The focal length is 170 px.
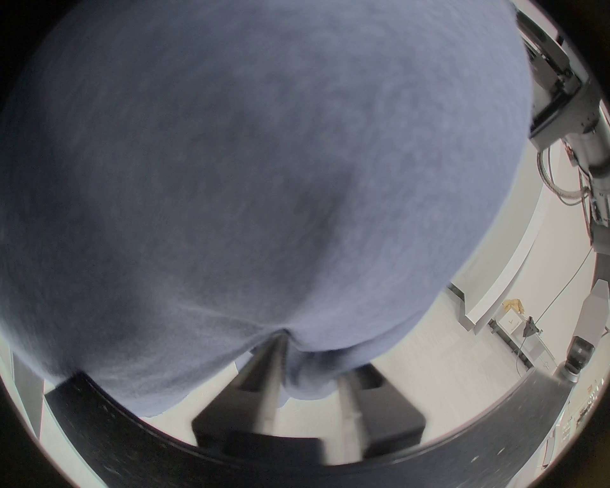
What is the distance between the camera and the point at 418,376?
519 mm

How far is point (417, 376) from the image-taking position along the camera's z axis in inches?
20.43

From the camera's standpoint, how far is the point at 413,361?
0.59 meters

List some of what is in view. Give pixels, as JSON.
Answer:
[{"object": "garment", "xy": [253, 192]}]

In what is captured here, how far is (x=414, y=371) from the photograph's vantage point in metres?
0.54

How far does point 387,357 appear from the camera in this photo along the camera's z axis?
57.8 cm
